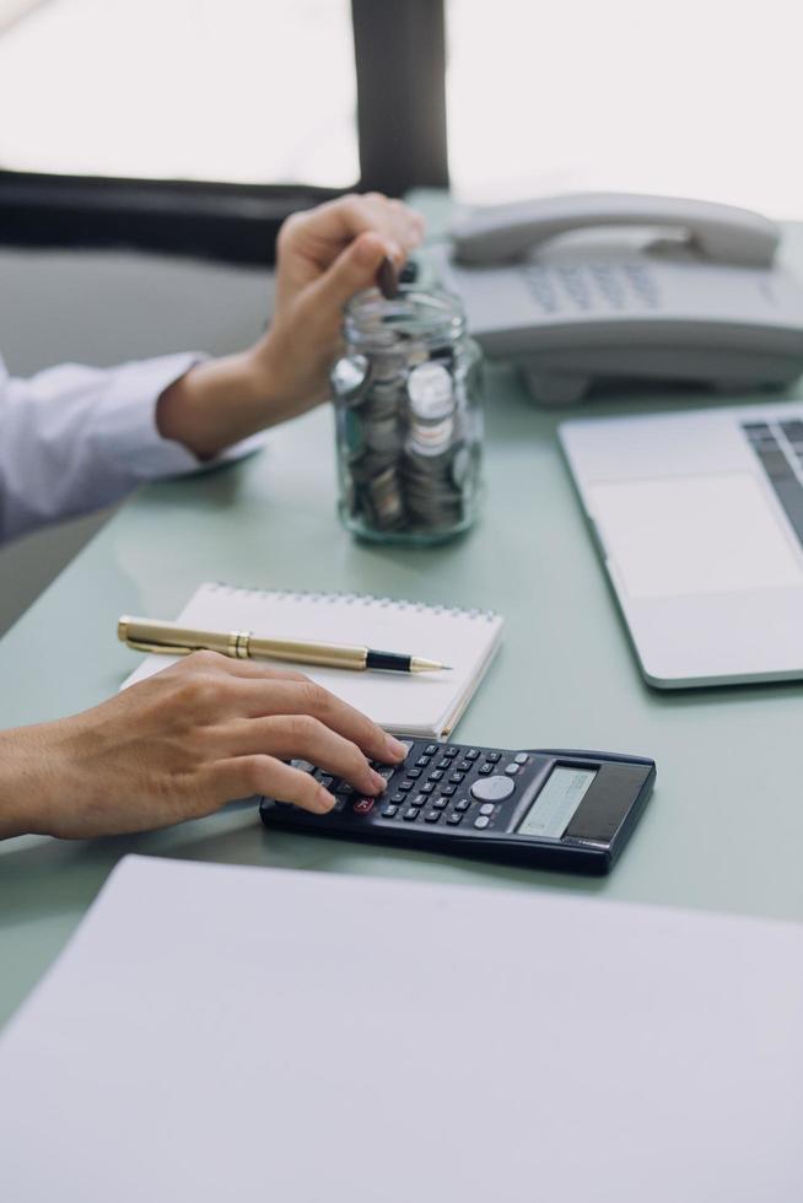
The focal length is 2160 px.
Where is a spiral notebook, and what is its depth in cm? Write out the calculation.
Position in the image: (373, 631)
Opposite edges: (186, 609), (484, 672)
Size in the image = sqrt((484 - 186)^2 + (672 - 609)^2) = 305 px
Real size ≈ 13.1 cm
Distance = focal length * real size / size in the image = 2160 * 13.1 / 305 = 92.8 cm
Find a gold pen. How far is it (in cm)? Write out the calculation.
Position in the image: (262, 648)
Opposite edges: (117, 631), (446, 668)
Size in the image = sqrt((446 - 117)^2 + (668 - 631)^2) = 331 px
Real size ≈ 14.0 cm
Distance = focal length * real size / size in the image = 2160 * 14.0 / 331 = 91.4 cm
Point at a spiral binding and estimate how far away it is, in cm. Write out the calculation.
Position in the image: (354, 600)
Opposite edges: (204, 586), (496, 615)
Size in the image = sqrt((496 - 204)^2 + (615 - 586)^2) = 293 px
Real size ≈ 13.0 cm
Distance = focal length * real size / size in the image = 2160 * 13.0 / 293 = 95.8 cm
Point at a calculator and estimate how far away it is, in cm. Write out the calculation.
Position in the image: (488, 804)
Opposite edges: (259, 808), (646, 800)
Size in the image = sqrt((646 - 259)^2 + (808 - 800)^2) = 387 px
Real size ≈ 14.7 cm
Distance = focal length * real size / size in the image = 2160 * 14.7 / 387 = 82.0 cm
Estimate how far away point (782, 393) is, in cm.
113.8
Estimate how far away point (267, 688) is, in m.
0.84
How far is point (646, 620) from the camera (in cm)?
92.5
